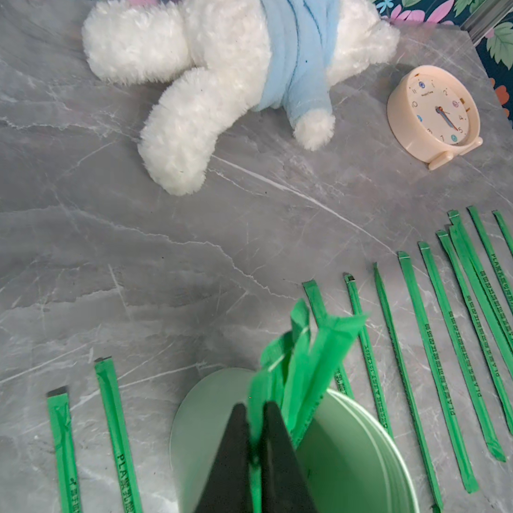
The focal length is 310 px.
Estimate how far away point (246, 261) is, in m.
0.312
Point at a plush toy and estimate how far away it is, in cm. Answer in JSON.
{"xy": [261, 38], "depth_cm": 27.0}
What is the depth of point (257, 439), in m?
0.084
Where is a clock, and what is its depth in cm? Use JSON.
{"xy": [432, 108], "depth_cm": 42.8}
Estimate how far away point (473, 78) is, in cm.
52.9
